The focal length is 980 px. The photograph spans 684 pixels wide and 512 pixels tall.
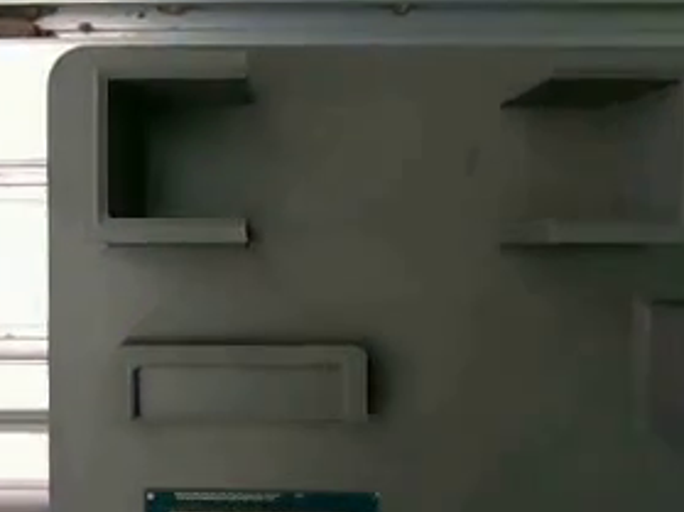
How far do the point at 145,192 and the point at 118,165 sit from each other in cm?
2.7

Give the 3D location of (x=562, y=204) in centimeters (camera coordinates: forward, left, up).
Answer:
(24.1, -5.2, 1.2)

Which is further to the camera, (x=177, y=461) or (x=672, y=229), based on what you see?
(x=177, y=461)

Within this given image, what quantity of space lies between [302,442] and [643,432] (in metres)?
0.083

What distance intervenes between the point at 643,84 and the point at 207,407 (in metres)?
0.118

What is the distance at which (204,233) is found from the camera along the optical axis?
0.635ft

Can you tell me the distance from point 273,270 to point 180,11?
6.9cm

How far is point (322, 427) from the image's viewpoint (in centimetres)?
23.5

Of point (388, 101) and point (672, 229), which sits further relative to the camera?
point (388, 101)

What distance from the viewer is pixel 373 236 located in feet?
0.774

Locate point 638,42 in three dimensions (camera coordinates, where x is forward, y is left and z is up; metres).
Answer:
(0.252, -0.073, 0.053)

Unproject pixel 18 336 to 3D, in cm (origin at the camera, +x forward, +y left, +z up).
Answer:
(23.5, 8.1, -2.0)

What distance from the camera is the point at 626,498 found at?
0.245 metres

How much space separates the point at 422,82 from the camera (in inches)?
9.31

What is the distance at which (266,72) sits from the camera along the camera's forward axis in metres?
0.233

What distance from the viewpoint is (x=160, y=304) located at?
0.231 m

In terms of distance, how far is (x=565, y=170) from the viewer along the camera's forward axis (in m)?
0.240

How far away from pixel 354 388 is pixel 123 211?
0.066m

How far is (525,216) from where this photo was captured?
240 mm

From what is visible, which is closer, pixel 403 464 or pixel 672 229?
pixel 672 229

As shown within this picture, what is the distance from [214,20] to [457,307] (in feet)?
0.303
